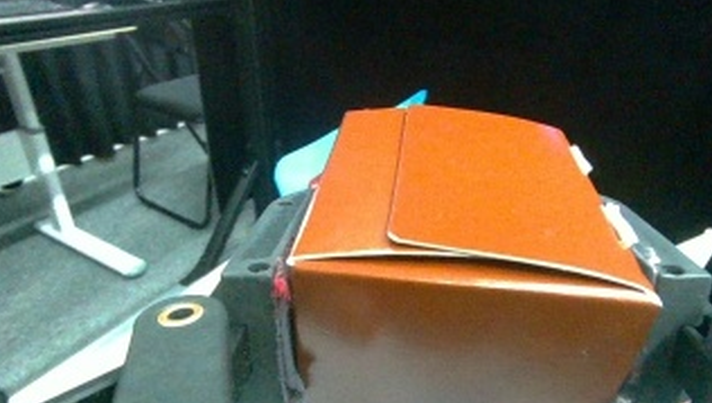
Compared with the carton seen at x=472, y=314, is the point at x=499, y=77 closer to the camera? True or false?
False.

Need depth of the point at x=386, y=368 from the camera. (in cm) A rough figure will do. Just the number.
8

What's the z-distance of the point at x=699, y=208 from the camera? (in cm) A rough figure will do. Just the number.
102

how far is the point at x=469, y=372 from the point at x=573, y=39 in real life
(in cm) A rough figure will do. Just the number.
114

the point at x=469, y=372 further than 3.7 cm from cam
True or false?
True.

